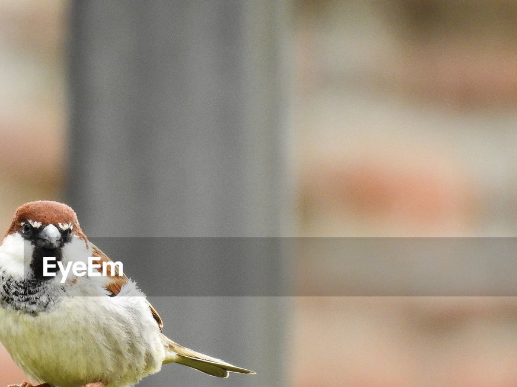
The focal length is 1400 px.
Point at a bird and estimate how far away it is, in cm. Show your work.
Pixel: (76, 313)
Endpoints: (1, 243), (224, 377)
Size in the image = sqrt((224 - 1)**2 + (377 - 243)**2) = 260 px
Physical size ~ 9.6 cm
Depth = focal length * physical size / size in the image = 1400 * 9.6 / 260 = 51.7 cm
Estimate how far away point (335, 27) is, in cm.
60.7
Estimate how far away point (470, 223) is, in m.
0.593
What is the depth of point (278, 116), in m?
0.508
